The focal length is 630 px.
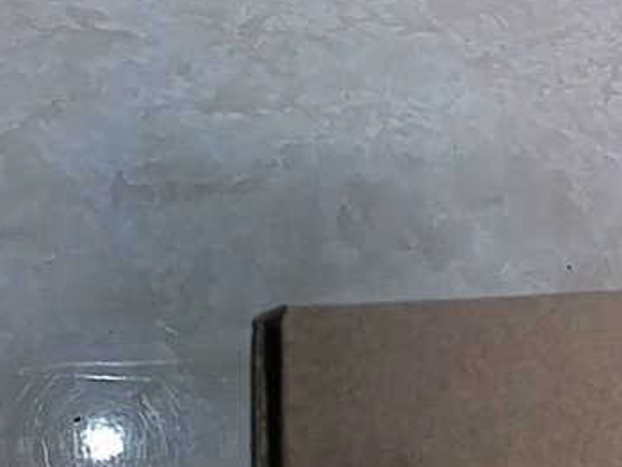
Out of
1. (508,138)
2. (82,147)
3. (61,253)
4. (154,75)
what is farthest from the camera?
(508,138)

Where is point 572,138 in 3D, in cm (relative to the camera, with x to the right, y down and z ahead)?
(16.4, -6.1, 37.0)

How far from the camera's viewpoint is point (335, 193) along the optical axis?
0.312m

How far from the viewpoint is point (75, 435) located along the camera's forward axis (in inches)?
9.14

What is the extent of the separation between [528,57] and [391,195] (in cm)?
16.5

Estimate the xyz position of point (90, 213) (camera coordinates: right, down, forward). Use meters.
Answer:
(-0.102, -0.010, 0.279)

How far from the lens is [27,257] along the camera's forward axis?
26.2 centimetres

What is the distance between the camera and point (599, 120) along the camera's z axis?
0.385m

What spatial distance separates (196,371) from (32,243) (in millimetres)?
96

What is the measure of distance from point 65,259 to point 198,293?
0.063 m

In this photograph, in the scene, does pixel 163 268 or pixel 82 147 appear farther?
pixel 82 147

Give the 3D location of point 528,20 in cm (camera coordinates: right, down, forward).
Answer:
(15.7, -15.4, 41.9)

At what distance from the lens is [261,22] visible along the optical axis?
358 millimetres

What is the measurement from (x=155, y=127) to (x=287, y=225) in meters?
0.084

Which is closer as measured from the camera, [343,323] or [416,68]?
[343,323]

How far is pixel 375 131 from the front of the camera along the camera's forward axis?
33.6cm

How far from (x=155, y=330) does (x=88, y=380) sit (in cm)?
3.6

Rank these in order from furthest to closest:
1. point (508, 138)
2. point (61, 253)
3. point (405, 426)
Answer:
point (508, 138)
point (61, 253)
point (405, 426)

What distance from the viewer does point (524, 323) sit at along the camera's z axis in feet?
0.200

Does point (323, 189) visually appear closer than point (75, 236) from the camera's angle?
No

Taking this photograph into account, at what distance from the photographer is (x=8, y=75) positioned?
1.005 ft

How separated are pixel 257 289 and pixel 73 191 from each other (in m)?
0.099

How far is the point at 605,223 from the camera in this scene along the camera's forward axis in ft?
1.125
